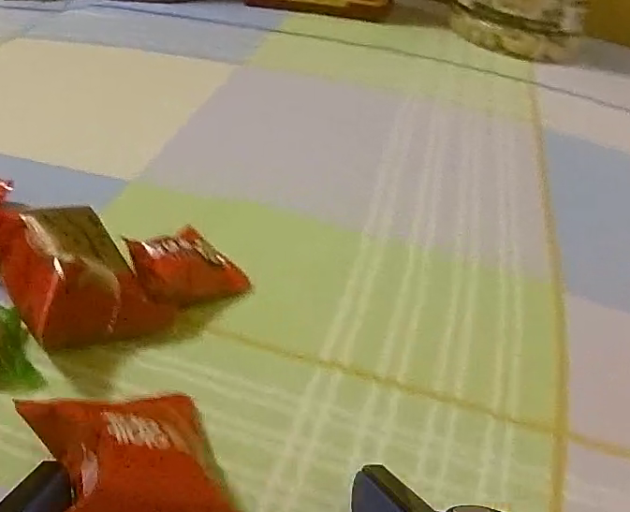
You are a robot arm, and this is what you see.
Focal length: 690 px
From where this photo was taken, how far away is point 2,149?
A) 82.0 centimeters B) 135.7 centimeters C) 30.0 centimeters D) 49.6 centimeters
C
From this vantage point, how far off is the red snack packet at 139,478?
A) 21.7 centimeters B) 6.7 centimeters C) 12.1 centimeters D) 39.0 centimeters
C
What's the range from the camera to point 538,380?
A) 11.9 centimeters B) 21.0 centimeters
B
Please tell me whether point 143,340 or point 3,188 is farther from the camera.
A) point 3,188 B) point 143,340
A
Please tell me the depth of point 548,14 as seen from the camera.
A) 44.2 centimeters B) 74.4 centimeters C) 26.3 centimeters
A
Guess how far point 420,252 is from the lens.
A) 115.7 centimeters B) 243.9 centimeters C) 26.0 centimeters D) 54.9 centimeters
C
